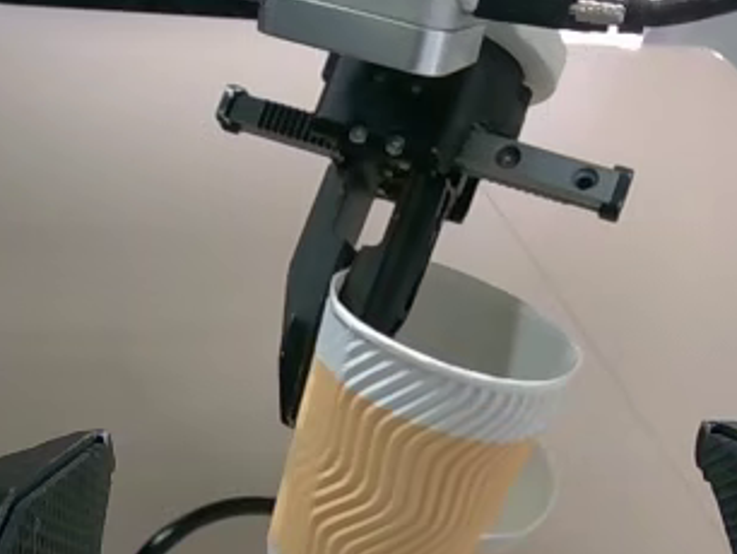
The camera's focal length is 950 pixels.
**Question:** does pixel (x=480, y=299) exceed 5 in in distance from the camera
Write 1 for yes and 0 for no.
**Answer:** 1

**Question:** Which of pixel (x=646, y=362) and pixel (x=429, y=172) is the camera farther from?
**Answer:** pixel (x=646, y=362)

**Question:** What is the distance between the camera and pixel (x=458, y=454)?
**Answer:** about 9.0 in

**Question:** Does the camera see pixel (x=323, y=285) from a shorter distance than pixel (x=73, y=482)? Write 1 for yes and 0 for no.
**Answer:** 0

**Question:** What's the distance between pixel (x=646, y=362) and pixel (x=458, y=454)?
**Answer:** about 15.9 in

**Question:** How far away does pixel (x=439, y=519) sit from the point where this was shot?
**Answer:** about 9.4 in

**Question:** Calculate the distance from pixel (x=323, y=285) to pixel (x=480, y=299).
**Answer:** about 1.8 in

